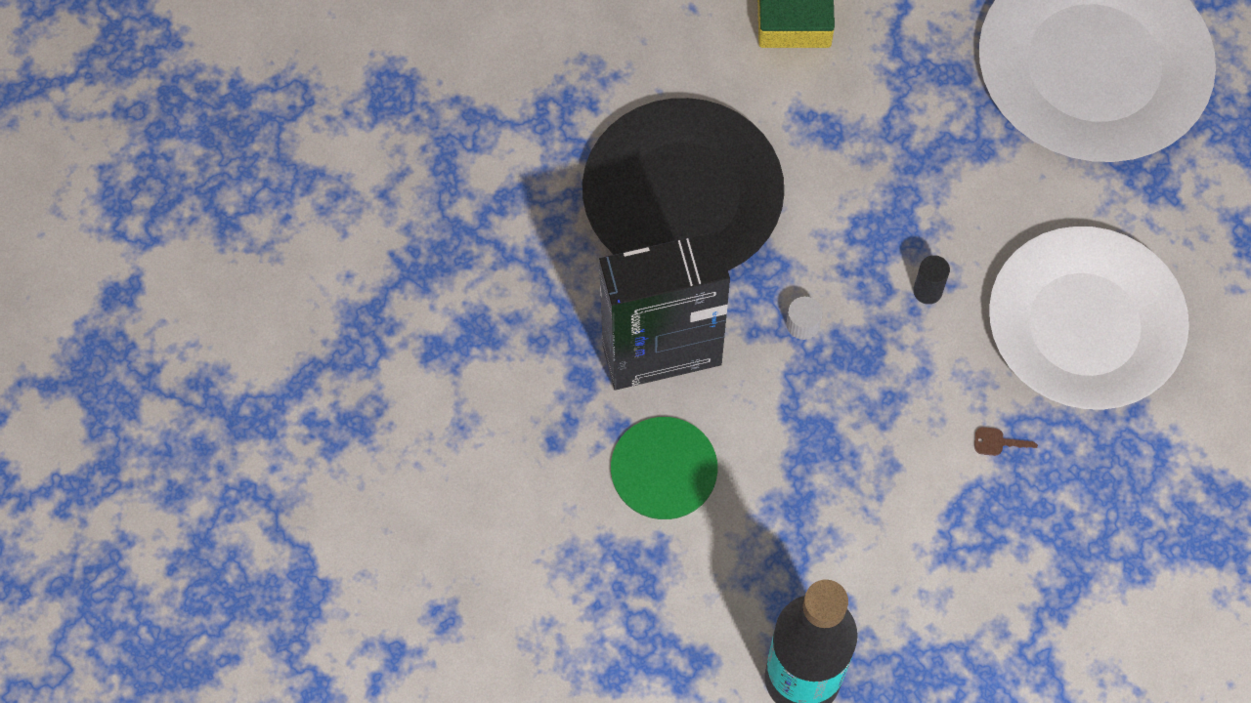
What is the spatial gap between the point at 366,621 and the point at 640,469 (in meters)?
0.251

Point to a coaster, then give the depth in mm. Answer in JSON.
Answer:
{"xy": [664, 468], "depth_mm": 1756}

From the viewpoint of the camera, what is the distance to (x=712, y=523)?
5.718 ft

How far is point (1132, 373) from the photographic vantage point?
1.778m

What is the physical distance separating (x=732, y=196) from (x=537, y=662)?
436 mm

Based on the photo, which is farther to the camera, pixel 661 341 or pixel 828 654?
pixel 661 341

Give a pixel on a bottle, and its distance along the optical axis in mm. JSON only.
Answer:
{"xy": [811, 646], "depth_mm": 1532}

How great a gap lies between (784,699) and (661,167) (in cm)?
47.9

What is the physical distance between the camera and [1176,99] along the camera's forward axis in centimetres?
187.1

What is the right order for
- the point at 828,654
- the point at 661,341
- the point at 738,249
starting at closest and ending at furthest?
the point at 828,654
the point at 661,341
the point at 738,249

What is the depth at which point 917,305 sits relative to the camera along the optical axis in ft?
5.946

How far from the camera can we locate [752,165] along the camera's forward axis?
1850mm

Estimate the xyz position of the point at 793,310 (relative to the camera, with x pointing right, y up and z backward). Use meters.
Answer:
(0.138, 0.034, -1.783)

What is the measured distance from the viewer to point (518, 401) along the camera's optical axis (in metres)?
1.783

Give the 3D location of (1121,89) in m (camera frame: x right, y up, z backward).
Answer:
(0.432, 0.229, -1.882)

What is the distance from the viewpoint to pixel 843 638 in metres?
1.538

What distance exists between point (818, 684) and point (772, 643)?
45 millimetres

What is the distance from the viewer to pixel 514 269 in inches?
71.91
